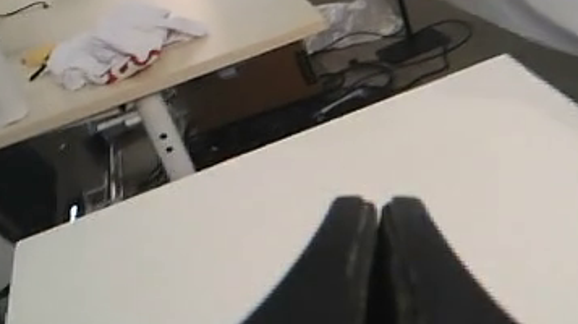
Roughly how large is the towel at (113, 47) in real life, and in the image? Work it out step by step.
True size ≈ 25.5 cm
Edges: (57, 80), (171, 15)
Size in the image = √((171 − 57)² + (80 − 15)²) = 131 px
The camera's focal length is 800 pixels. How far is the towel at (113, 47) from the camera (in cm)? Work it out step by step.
Distance = focal length × true size ÷ size in the image = 800 × 25.5 ÷ 131 = 155.7 cm
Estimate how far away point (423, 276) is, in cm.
9.1
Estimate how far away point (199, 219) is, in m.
0.966
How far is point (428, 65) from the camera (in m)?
2.697
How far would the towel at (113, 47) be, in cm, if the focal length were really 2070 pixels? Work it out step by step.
Distance = focal length × true size ÷ size in the image = 2070 × 25.5 ÷ 131 = 402.9 cm
